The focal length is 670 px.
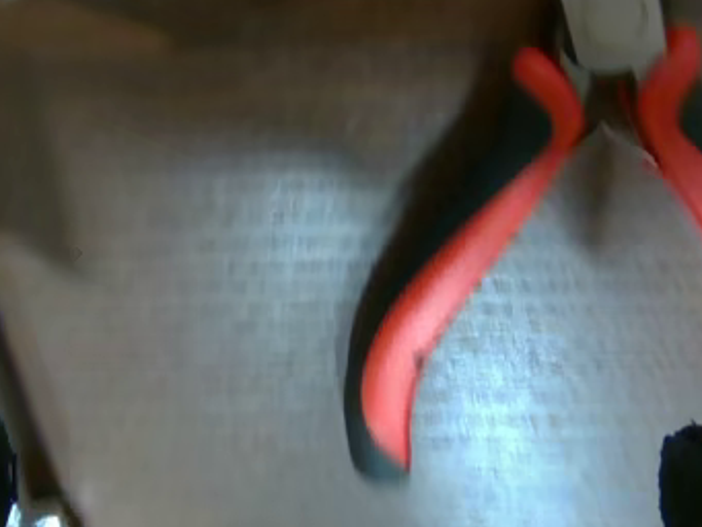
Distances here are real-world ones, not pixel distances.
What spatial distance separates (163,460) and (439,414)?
0.058 meters

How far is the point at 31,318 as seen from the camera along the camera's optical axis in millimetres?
125

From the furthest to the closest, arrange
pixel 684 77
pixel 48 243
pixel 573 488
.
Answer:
pixel 573 488 > pixel 48 243 > pixel 684 77

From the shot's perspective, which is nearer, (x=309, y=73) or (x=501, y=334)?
(x=309, y=73)

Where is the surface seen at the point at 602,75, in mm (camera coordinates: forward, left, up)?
(96, -37, 27)

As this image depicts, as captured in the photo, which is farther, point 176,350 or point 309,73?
point 176,350

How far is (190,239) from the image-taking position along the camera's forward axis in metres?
0.117

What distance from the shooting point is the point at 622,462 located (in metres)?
0.140

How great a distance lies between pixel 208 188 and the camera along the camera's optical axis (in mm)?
112

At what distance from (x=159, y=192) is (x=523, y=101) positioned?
6.1 cm

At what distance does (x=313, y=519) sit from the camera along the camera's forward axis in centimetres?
14.9

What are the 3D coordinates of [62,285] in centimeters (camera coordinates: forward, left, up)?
(12.2, 5.3, -0.4)

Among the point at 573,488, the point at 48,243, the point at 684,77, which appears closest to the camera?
the point at 684,77

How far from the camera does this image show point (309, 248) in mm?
117

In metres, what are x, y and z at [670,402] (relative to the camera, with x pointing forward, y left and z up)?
(0.132, -0.062, -0.027)

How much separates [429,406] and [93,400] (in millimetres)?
67

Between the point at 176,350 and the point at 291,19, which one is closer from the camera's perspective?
the point at 291,19

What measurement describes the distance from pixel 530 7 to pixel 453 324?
56mm

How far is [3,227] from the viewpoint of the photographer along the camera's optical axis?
11.6 cm

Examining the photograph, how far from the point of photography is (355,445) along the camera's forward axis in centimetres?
13.5

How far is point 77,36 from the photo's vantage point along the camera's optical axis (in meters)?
0.100

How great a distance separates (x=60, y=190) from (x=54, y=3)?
0.102ft

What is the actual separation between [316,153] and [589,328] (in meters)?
0.060
